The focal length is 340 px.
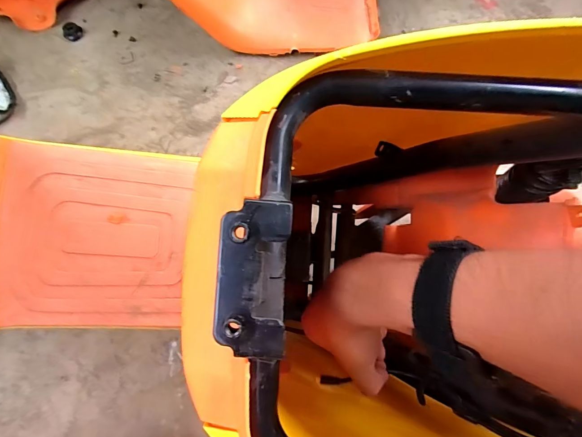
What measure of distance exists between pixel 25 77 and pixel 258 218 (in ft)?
3.65

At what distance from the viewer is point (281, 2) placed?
3.146 feet

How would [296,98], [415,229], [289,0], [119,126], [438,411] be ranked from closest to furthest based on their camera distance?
[296,98] < [438,411] < [415,229] < [119,126] < [289,0]

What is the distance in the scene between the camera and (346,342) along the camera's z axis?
0.25 m

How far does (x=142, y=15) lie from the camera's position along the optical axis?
1.02m

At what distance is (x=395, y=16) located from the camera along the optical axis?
1.02 meters

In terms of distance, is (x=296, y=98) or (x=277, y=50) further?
(x=277, y=50)

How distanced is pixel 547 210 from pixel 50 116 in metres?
1.07

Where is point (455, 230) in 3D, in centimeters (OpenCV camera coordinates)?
(17.7, 1.3, 37.0)

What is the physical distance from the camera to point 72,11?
101.0 centimetres

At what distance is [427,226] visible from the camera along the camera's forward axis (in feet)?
1.37

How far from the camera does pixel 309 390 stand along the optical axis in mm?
323

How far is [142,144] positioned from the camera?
2.783ft

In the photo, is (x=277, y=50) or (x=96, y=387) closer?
(x=96, y=387)

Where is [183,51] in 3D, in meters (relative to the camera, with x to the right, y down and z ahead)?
(-0.310, -0.482, 0.966)

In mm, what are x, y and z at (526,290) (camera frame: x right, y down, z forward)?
(100, 31, 146)

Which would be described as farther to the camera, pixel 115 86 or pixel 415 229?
pixel 115 86

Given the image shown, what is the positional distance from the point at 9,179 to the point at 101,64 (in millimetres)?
615

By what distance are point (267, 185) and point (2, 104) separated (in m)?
1.06

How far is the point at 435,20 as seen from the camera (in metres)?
1.00

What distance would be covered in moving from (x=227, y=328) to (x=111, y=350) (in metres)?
0.62

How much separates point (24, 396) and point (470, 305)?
80.8cm

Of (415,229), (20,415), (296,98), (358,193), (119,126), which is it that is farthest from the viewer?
(119,126)
